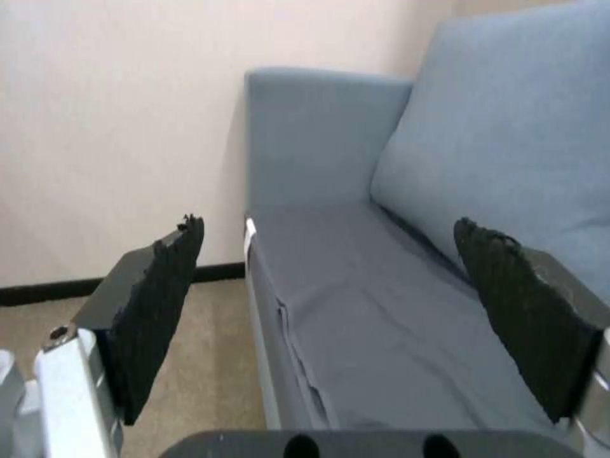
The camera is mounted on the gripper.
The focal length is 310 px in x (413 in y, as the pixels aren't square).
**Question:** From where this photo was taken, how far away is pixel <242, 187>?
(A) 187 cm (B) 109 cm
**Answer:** B

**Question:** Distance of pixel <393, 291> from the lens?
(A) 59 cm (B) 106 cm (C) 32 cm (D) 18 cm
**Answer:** A

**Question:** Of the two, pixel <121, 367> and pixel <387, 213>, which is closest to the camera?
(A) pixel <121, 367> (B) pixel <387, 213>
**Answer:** A

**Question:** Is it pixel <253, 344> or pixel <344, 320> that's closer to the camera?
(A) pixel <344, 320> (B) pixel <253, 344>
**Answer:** A

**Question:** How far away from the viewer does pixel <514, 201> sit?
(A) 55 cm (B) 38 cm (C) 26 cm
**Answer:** A

